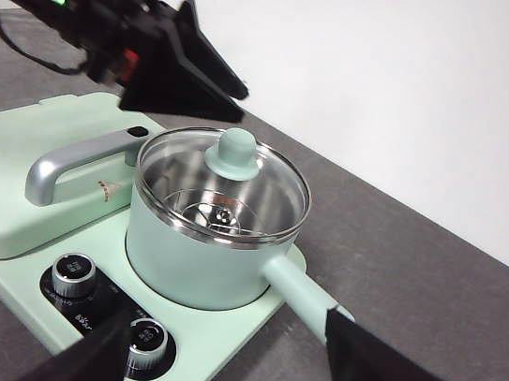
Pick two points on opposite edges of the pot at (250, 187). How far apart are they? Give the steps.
Real size: about 16.3 cm
Opposite edges: (225, 309), (268, 146)
Apparent size = sqrt((268 - 225)^2 + (309 - 146)^2) = 169 px
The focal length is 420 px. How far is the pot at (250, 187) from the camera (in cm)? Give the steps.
Distance from the camera = focal length * real size / apparent size = 420 * 16.3 / 169 = 40.5 cm
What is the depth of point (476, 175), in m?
0.650
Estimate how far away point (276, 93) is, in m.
0.794
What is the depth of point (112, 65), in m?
0.297
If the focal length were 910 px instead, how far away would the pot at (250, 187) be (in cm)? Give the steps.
Distance from the camera = focal length * real size / apparent size = 910 * 16.3 / 169 = 87.8 cm
